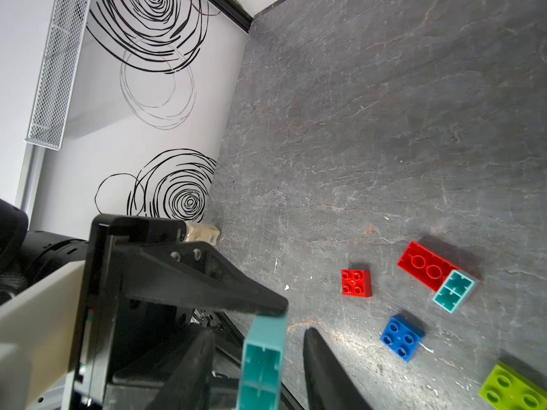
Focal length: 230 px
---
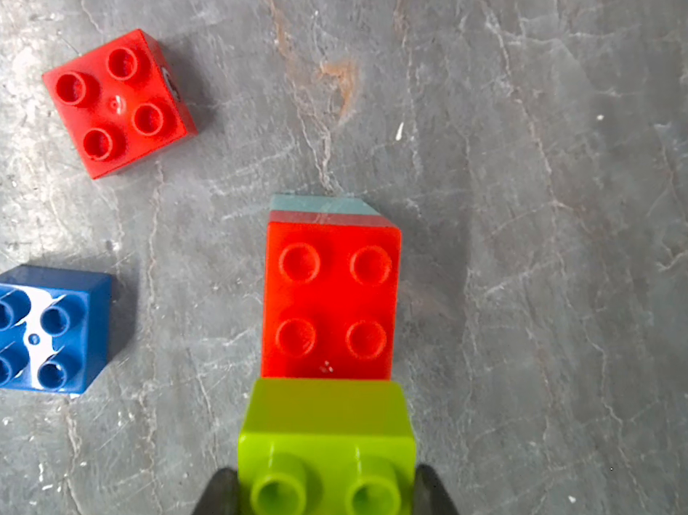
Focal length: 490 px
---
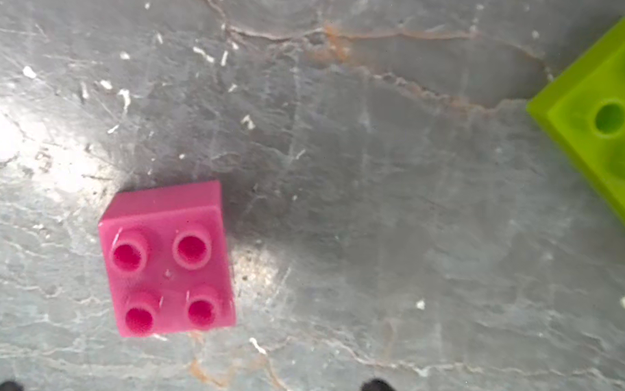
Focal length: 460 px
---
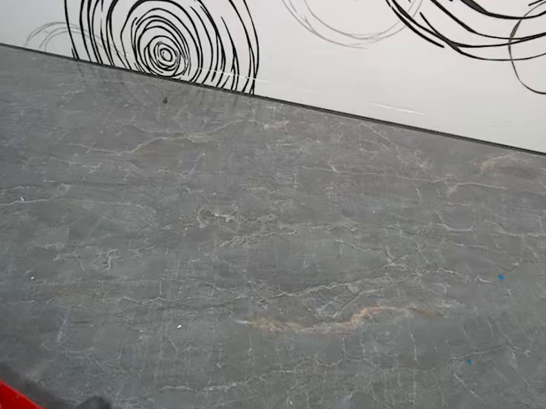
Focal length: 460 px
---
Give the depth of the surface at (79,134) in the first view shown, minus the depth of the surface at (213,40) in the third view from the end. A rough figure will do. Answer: 35 centimeters
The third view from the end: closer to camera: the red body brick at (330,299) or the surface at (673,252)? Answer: the red body brick at (330,299)
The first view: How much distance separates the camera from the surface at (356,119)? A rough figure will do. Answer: roughly 37 centimeters
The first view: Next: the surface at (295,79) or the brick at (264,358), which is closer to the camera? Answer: the brick at (264,358)
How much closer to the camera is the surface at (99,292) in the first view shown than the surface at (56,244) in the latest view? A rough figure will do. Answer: 36 centimeters
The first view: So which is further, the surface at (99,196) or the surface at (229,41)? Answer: the surface at (229,41)
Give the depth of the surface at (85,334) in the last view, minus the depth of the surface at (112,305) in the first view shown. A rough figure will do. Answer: 29 centimeters
